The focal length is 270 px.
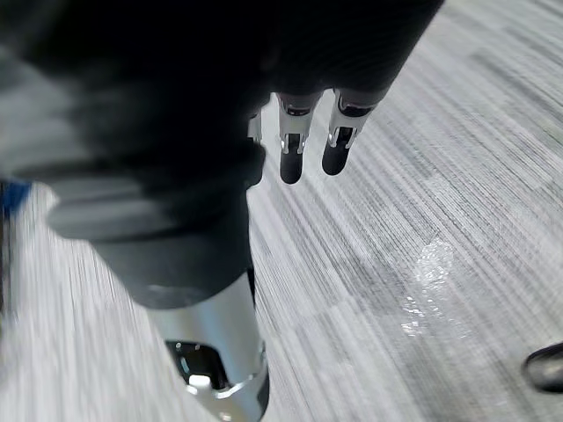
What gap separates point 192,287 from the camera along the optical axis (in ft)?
0.203

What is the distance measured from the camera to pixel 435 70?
60.2 centimetres

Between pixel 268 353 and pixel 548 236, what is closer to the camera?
pixel 548 236

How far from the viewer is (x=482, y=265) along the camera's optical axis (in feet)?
1.527

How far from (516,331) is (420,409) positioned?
205 millimetres

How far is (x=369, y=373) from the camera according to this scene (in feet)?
1.657

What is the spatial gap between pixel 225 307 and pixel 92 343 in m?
1.259

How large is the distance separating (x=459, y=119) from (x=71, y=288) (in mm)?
1596

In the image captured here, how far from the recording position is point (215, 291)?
64 mm

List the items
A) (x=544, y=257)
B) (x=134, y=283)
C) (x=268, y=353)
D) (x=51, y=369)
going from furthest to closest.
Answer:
(x=51, y=369) → (x=268, y=353) → (x=544, y=257) → (x=134, y=283)

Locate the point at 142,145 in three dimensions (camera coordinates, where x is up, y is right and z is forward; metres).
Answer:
(0.014, -0.023, 0.047)

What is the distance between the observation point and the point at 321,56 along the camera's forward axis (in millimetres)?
59

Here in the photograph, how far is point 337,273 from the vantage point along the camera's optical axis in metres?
0.584

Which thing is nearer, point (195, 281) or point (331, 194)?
point (195, 281)

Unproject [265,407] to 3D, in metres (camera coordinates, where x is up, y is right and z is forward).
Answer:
(-0.061, -0.003, 0.086)

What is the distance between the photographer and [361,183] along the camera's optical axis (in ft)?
1.999

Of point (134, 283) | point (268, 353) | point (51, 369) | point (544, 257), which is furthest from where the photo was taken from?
point (51, 369)

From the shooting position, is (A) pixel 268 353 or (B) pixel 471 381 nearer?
(B) pixel 471 381

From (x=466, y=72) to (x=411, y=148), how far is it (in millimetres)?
201

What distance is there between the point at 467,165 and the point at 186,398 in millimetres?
846

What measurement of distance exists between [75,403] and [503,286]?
4.651 ft

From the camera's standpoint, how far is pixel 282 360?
58.2cm

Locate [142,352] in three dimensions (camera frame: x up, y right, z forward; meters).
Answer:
(-0.407, -0.411, 0.829)
